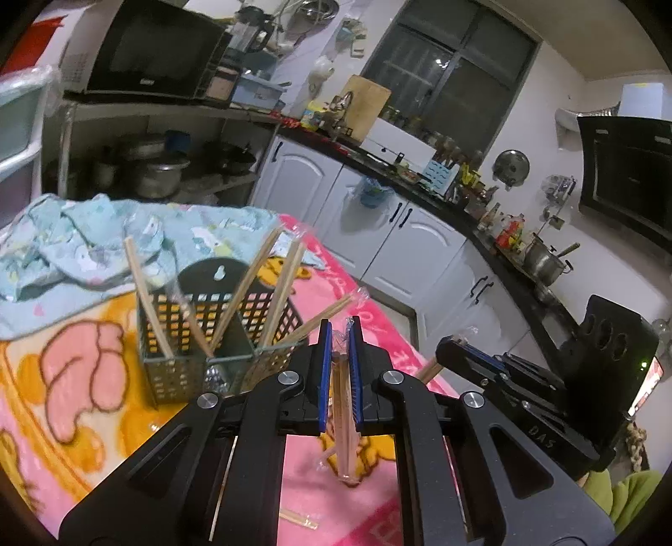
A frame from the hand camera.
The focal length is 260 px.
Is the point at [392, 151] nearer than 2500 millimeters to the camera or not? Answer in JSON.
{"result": true}
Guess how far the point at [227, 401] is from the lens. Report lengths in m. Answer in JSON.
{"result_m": 0.068}
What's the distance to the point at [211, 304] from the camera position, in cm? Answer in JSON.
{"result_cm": 25.9}
